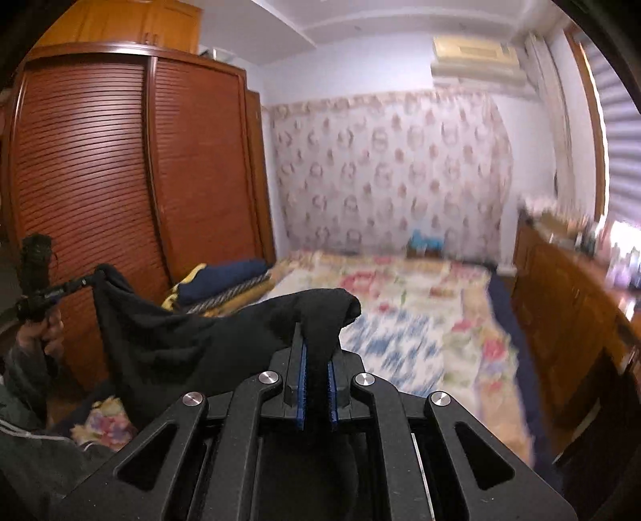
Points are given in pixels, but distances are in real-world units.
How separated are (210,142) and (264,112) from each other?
141.0 centimetres

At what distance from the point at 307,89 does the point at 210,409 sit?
259.7cm

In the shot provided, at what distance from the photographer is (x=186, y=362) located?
149 mm

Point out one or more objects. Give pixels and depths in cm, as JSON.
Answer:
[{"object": "bed", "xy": [401, 321], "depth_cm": 54.4}]

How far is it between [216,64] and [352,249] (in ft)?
6.48

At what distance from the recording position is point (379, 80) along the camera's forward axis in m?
1.69

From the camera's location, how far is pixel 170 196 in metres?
0.99

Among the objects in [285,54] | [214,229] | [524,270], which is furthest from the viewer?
[285,54]

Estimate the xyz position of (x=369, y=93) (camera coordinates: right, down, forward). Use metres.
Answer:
(0.493, -1.513, 1.774)

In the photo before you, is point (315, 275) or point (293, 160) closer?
point (315, 275)

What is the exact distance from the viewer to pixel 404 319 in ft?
1.80

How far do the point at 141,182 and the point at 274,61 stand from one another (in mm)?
2164

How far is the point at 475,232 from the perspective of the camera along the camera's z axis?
5.908 ft

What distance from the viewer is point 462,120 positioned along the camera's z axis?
4.989ft

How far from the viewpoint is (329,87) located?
189.3 cm

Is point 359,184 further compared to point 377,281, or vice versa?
point 359,184

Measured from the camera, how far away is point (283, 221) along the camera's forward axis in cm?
263.5

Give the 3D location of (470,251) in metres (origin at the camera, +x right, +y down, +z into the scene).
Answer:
(1.383, -0.119, 1.869)
